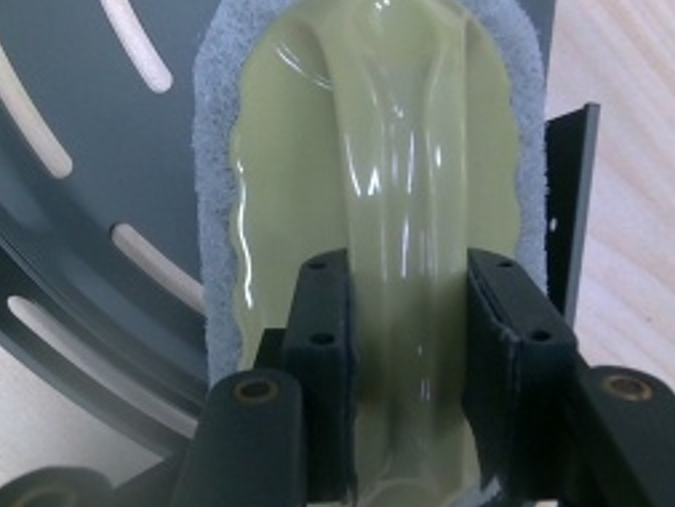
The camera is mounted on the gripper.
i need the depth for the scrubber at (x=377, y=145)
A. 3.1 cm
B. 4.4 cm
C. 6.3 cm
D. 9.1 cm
D. 9.1 cm

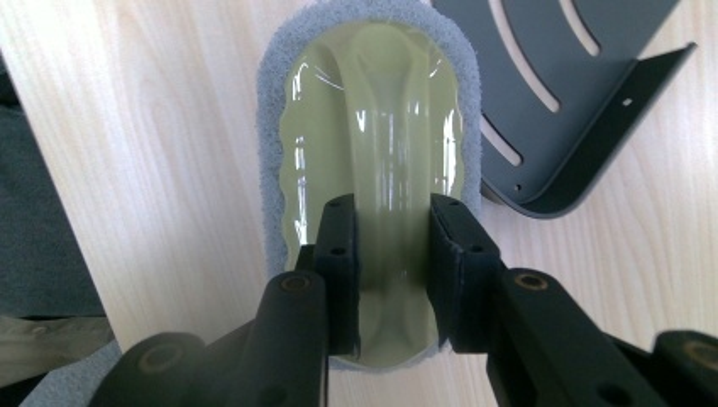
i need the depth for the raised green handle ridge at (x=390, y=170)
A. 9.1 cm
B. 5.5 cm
A. 9.1 cm

